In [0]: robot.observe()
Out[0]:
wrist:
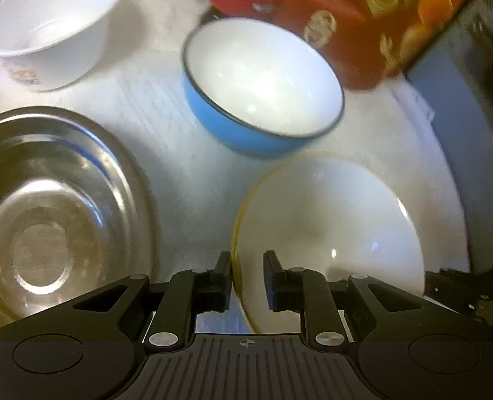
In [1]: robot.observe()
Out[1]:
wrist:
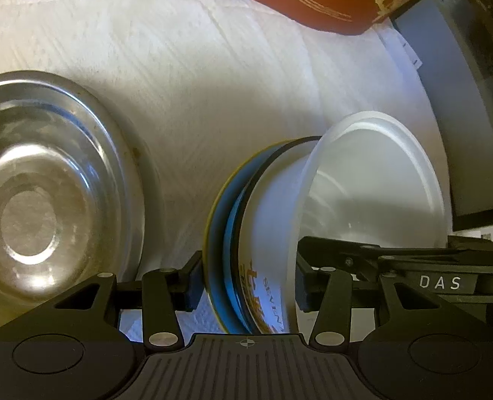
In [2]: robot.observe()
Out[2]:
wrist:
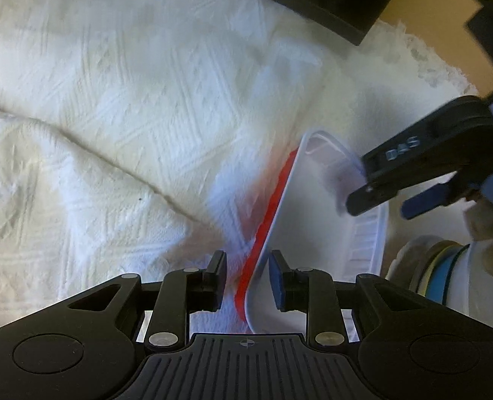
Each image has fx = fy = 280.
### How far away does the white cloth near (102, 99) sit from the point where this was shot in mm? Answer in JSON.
{"answer_mm": 206}

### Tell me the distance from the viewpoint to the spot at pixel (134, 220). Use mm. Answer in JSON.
{"answer_mm": 192}

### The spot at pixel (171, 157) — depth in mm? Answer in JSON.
{"answer_mm": 217}

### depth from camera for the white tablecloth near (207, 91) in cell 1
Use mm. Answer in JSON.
{"answer_mm": 236}

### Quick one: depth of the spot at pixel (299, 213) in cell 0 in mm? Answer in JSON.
{"answer_mm": 190}

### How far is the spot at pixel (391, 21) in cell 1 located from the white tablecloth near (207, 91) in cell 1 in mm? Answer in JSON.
{"answer_mm": 362}

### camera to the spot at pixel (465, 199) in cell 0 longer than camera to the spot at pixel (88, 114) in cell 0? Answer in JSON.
{"answer": true}

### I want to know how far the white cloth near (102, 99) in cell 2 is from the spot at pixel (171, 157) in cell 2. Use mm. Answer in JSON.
{"answer_mm": 81}

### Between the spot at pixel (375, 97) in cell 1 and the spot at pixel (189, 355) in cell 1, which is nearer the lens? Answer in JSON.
{"answer": "spot at pixel (189, 355) in cell 1"}

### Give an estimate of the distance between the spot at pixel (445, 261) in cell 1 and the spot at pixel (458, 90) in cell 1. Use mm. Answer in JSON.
{"answer_mm": 319}

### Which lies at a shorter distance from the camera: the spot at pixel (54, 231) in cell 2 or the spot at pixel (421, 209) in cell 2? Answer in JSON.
{"answer": "spot at pixel (54, 231) in cell 2"}

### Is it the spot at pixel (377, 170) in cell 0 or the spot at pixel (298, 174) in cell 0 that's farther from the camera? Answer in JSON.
{"answer": "spot at pixel (377, 170) in cell 0"}

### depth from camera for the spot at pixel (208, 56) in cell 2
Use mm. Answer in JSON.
{"answer_mm": 236}

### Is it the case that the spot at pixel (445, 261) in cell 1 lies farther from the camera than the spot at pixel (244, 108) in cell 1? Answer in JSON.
{"answer": false}

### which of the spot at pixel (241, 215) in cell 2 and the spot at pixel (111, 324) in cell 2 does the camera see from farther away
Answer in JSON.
{"answer": "spot at pixel (241, 215) in cell 2"}

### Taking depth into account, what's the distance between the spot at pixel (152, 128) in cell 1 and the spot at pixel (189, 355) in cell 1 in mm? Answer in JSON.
{"answer_mm": 190}

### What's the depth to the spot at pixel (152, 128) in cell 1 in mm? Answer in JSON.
{"answer_mm": 212}

